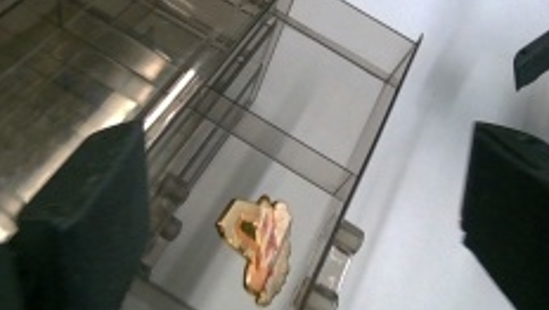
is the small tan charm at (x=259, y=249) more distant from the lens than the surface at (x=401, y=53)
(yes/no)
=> no
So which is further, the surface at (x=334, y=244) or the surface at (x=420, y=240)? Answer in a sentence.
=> It's the surface at (x=420, y=240).
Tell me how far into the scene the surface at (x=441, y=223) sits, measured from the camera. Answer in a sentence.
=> Its depth is about 29.9 cm.
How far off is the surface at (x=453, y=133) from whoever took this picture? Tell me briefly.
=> Close to 33.9 cm.
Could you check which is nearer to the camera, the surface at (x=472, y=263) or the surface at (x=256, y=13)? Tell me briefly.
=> The surface at (x=256, y=13).
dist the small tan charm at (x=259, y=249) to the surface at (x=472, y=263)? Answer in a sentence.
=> My estimate is 16.8 cm.
